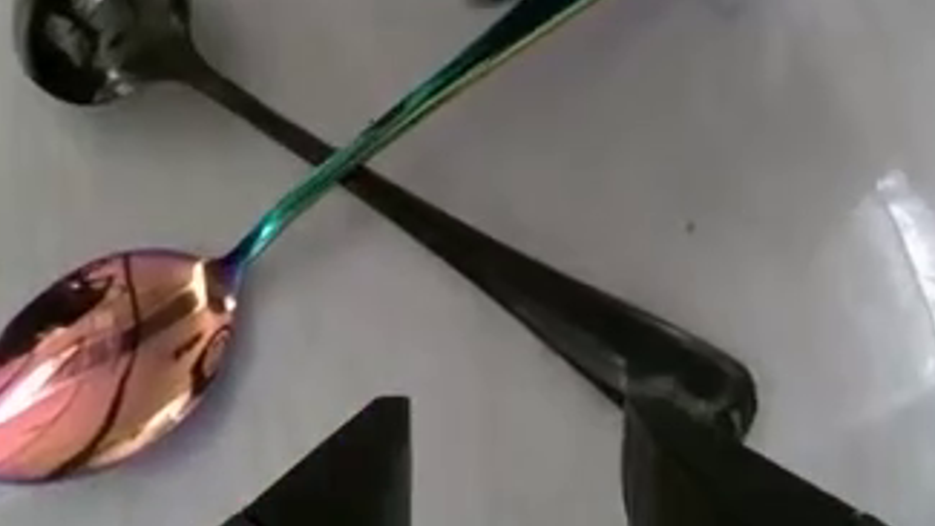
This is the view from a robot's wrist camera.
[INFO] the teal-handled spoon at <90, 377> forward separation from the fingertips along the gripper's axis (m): 0.067
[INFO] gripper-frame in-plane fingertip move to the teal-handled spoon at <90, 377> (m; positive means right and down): -0.077, 0.025
